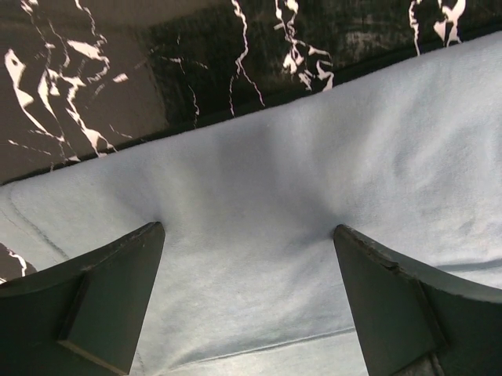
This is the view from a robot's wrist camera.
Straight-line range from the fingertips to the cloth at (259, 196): 0.7 inches.
